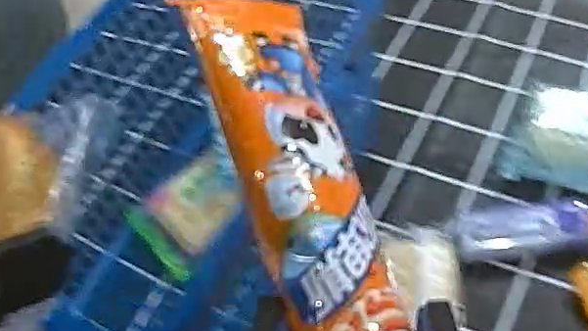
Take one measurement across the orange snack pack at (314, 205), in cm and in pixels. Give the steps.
Physical size ≈ 2.2 cm
Edges: (253, 224), (361, 191)
Apparent size = √((361 - 253)² + (224 - 191)²) = 113 px
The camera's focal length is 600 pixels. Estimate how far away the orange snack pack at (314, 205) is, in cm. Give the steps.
Depth = focal length × physical size / apparent size = 600 × 2.2 / 113 = 11.7 cm
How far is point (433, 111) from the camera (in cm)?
42.8
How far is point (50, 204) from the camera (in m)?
0.135
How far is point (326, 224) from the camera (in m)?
0.112
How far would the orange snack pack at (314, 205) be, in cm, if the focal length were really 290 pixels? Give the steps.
Depth = focal length × physical size / apparent size = 290 × 2.2 / 113 = 5.6 cm
